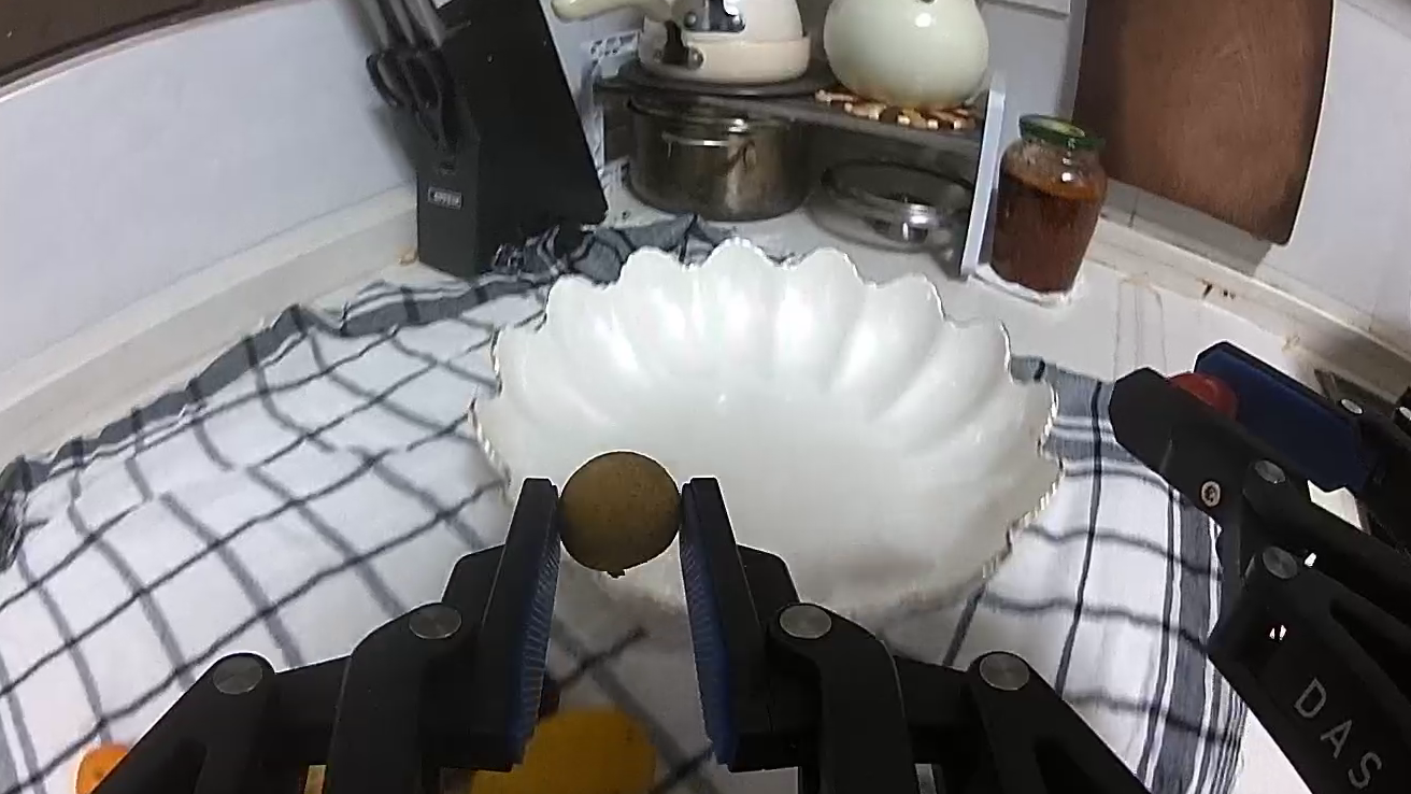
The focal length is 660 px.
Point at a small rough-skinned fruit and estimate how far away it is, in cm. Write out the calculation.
Location: (622, 511)
Opposite edges: (592, 458), (644, 562)
Size in the image = √((644 − 592)² + (562 − 458)²) = 116 px
Physical size ≈ 2.1 cm
Depth = focal length × physical size ÷ size in the image = 660 × 2.1 ÷ 116 = 11.9 cm
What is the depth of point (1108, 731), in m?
0.186
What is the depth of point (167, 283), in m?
0.434
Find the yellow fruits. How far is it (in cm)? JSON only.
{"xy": [557, 789], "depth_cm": 17.7}
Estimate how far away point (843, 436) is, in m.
0.364
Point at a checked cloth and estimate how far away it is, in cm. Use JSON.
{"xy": [218, 461], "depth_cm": 35.0}
